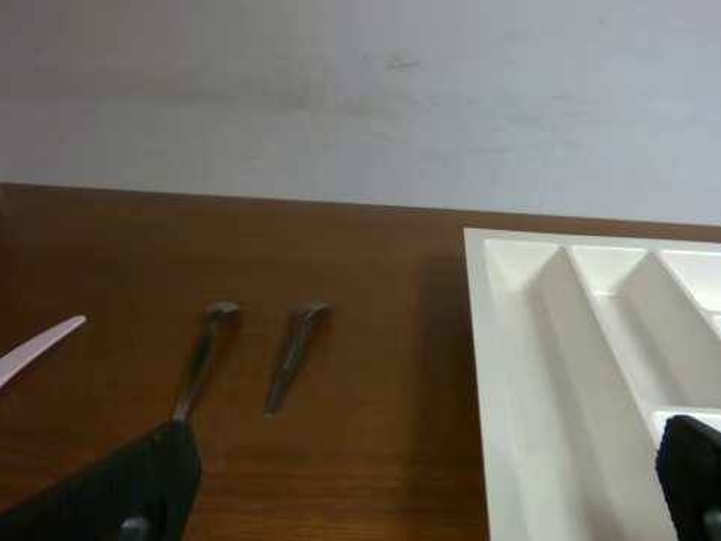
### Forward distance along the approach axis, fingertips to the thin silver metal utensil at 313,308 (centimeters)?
29.2

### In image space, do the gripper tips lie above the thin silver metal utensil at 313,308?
no

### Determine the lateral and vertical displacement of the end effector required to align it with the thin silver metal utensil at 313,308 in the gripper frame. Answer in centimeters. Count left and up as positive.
(+10.3, -14.1)

